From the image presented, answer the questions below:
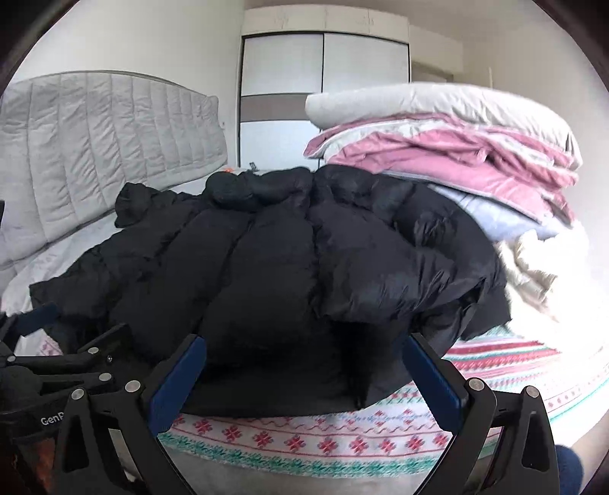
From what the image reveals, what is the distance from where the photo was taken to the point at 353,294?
0.198m

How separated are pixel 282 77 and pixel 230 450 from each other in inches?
105.29

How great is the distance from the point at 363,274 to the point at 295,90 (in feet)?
8.006

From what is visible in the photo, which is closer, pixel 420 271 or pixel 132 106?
pixel 420 271

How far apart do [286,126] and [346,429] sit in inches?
95.46

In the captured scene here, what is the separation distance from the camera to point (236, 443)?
157 mm

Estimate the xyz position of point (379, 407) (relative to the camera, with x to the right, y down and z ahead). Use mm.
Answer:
(78, 152, 200)

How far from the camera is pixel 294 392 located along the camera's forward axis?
0.625ft

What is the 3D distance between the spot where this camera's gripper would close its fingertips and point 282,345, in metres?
0.095

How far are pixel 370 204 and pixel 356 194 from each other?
5.1cm

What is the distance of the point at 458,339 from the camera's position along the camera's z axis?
30.2cm

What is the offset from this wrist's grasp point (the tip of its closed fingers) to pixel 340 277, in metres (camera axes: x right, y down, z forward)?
(0.033, -0.021, 0.090)

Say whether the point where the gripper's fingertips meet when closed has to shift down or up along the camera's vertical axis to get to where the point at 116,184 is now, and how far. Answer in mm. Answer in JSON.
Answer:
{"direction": "up", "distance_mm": 327}

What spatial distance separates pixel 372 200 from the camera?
0.519 metres

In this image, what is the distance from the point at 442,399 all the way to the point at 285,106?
99.11 inches

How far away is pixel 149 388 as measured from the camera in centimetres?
6.0

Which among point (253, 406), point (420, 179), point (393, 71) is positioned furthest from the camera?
point (393, 71)

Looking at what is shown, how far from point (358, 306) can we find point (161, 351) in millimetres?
203

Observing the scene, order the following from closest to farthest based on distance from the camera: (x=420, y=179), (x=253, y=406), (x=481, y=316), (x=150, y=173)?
(x=253, y=406) < (x=481, y=316) < (x=420, y=179) < (x=150, y=173)

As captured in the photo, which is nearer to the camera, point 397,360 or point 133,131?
point 397,360

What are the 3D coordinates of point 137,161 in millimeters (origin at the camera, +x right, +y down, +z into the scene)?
(-698, -418, 728)

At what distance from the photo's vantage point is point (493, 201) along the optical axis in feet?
1.501

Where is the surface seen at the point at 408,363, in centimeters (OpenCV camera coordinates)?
(5.2, 5.1, 10.1)

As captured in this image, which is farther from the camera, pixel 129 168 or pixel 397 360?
pixel 129 168

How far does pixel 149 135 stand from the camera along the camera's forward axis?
0.772 m

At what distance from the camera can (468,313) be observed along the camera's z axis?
20.4 cm

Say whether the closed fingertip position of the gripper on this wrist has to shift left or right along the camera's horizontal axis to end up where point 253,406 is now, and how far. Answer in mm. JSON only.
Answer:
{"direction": "left", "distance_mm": 46}
